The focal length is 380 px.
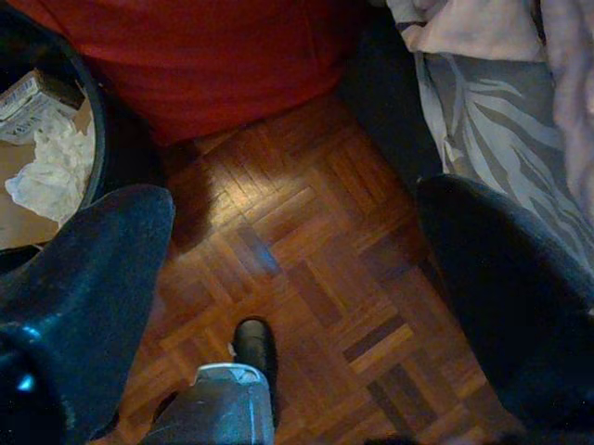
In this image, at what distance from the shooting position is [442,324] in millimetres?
638

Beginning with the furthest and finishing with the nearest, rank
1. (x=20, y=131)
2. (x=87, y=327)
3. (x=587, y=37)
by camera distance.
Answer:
(x=20, y=131)
(x=587, y=37)
(x=87, y=327)

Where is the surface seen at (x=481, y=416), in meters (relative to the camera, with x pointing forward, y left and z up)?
(0.640, -0.319, -0.345)

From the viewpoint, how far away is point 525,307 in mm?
65

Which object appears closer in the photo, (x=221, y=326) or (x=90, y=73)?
(x=90, y=73)

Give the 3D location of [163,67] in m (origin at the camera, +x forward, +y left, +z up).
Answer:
(0.421, 0.150, 0.170)

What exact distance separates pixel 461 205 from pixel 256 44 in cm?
44.6

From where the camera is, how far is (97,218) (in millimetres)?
73

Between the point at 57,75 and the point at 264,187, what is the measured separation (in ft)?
1.082

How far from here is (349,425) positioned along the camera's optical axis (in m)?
0.640

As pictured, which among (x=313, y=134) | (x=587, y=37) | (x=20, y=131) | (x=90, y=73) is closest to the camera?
(x=587, y=37)

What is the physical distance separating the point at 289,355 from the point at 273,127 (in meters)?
0.392

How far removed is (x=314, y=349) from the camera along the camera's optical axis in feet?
2.098

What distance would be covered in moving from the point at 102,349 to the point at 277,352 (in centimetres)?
61.0

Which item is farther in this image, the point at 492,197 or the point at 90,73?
the point at 90,73

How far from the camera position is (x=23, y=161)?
1.648 ft

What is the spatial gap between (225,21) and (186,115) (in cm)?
16.8

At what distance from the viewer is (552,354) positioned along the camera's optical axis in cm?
6.1

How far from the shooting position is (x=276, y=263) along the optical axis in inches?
25.18

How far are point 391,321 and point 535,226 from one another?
0.607 m

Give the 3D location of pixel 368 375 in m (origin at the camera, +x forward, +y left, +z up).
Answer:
(0.639, -0.124, -0.272)

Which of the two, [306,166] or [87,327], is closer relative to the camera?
[87,327]

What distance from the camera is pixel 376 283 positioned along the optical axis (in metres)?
0.638
